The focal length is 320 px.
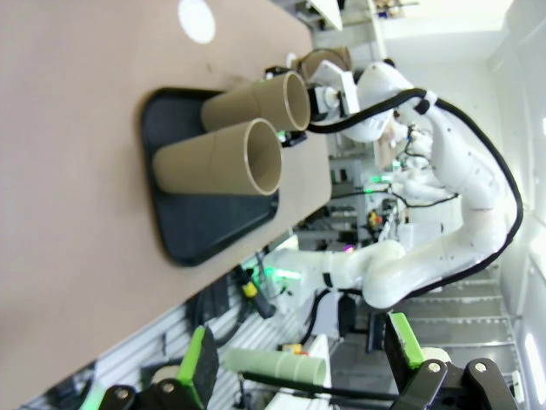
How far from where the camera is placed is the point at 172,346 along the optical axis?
0.600 metres

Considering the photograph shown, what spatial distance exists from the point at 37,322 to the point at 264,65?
661 millimetres

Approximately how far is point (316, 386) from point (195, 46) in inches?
27.67

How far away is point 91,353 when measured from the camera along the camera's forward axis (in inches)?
11.76

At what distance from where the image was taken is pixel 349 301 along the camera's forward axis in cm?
257.2

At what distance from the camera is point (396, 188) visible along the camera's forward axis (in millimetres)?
2158

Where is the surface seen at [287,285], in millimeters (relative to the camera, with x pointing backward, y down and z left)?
(-943, 246, -43)

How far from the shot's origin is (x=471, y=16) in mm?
2812

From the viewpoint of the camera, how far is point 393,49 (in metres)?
3.657

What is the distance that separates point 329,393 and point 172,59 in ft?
2.287

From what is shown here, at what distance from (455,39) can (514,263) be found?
122.52 inches

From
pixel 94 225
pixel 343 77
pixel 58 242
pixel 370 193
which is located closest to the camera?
pixel 58 242

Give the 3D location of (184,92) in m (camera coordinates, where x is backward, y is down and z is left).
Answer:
(-0.448, -0.170, 0.133)

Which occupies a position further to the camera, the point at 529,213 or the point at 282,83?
the point at 529,213

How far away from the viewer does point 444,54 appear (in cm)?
371.6

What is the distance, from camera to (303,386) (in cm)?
60.8

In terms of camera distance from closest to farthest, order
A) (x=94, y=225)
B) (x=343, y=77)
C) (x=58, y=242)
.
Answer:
1. (x=58, y=242)
2. (x=94, y=225)
3. (x=343, y=77)

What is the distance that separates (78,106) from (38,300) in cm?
21.7

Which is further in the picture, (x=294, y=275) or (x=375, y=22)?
(x=375, y=22)

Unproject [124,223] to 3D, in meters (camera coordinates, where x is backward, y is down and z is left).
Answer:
(-0.363, 0.022, 0.183)

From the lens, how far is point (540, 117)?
8.206ft

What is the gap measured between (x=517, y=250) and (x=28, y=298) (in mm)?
4769
